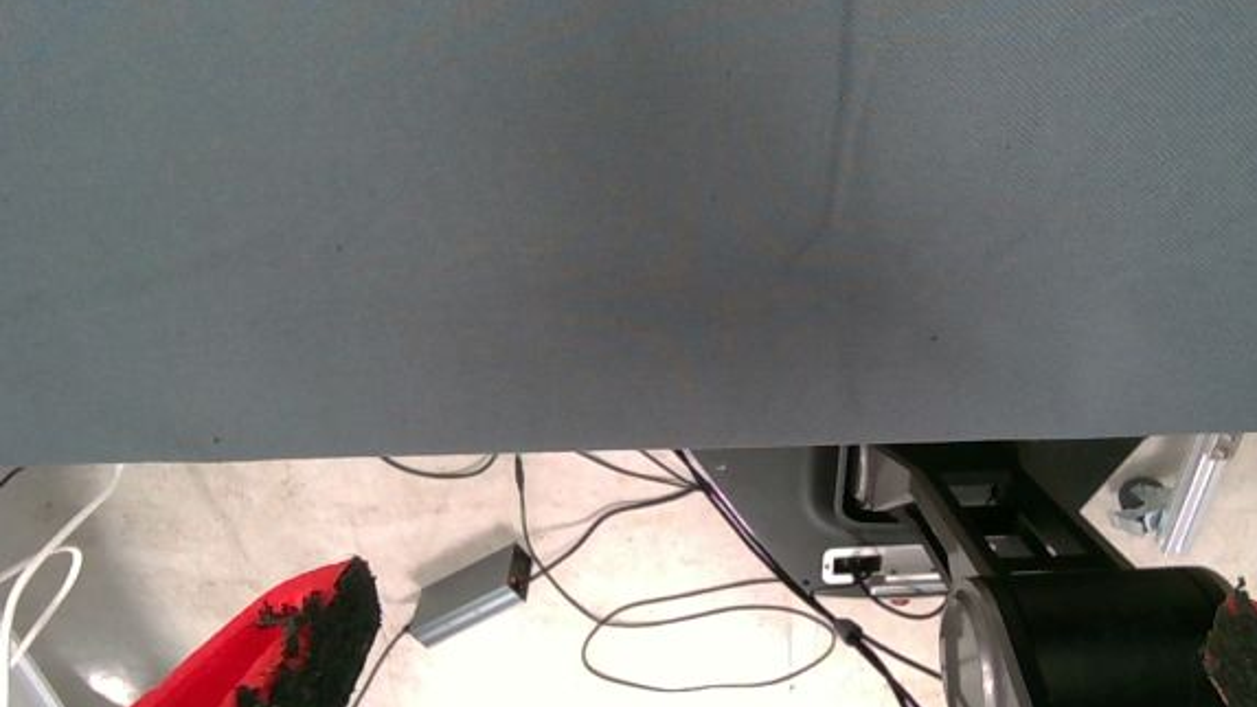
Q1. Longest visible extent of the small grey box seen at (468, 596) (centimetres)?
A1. 22 cm

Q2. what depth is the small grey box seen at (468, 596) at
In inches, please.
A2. 53 in

